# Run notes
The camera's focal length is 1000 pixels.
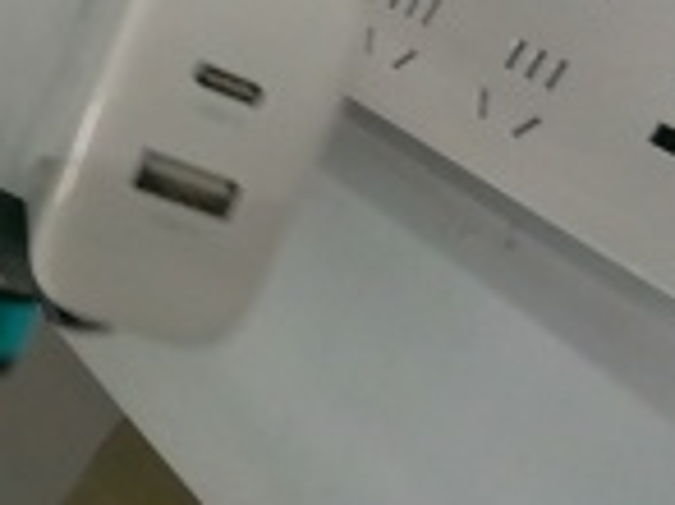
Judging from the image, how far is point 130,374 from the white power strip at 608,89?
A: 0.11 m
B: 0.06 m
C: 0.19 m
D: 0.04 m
C
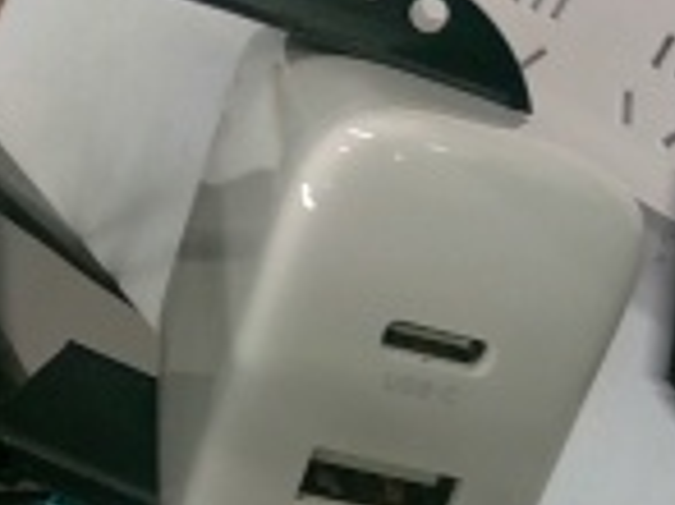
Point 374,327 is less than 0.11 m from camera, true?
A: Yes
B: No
A
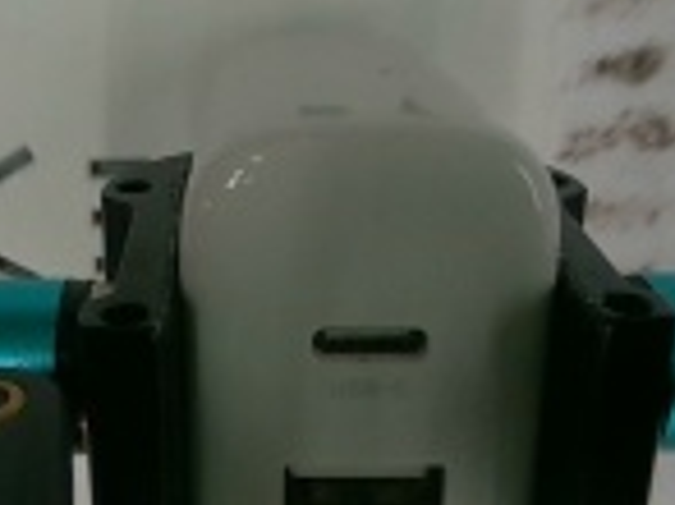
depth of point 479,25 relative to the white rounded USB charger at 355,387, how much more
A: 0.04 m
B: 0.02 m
A
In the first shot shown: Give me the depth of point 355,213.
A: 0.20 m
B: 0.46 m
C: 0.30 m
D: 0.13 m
C
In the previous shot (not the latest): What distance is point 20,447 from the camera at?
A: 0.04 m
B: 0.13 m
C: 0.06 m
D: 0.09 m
D
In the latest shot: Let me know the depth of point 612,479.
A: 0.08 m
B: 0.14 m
A
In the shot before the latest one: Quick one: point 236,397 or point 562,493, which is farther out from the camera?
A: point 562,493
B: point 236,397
A
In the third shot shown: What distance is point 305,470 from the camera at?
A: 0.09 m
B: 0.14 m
A
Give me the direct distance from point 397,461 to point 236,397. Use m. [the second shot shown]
0.01 m
